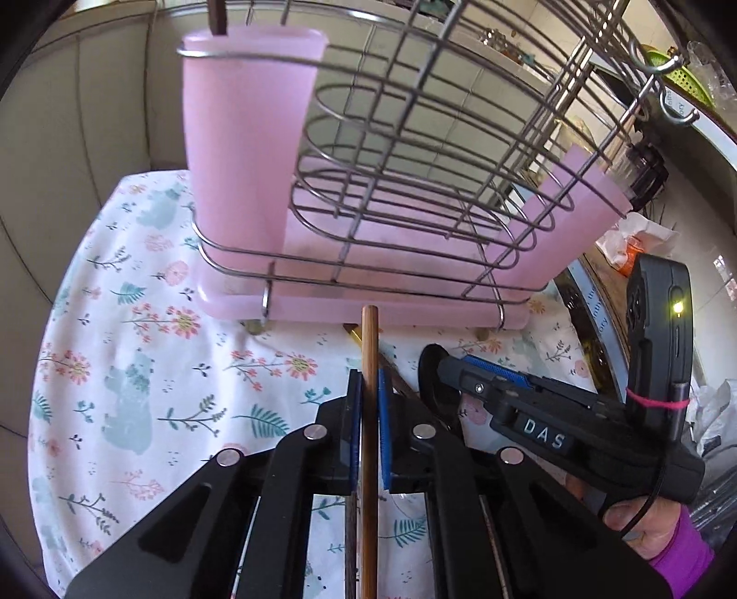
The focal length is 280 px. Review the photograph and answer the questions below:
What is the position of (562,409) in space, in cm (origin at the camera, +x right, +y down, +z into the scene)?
(8.4, 4.6, 9.6)

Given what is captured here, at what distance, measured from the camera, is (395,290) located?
178mm

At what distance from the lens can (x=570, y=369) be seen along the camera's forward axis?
9.47 inches

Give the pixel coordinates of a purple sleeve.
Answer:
(686,551)

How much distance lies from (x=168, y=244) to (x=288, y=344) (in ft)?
0.422

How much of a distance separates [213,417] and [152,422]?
0.134ft

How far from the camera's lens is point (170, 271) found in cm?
17.0

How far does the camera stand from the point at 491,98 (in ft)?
2.454

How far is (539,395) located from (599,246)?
51.8 centimetres

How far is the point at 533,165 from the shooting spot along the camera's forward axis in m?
0.524

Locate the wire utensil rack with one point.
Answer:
[414, 184]

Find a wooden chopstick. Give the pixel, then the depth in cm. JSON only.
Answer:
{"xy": [369, 332], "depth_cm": 12.4}

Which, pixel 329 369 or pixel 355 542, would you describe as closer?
pixel 355 542

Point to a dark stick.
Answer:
(216, 16)

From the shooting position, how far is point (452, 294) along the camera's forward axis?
0.194 metres

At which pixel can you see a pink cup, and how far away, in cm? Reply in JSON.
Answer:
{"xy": [243, 138], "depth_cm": 8.4}

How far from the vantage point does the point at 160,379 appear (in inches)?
5.22

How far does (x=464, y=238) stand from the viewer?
233mm

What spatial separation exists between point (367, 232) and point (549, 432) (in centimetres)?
17.0

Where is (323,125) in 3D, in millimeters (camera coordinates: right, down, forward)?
(-159, -621, 833)

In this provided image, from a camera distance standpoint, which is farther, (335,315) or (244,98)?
(335,315)

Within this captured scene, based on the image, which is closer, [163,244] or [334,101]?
[163,244]
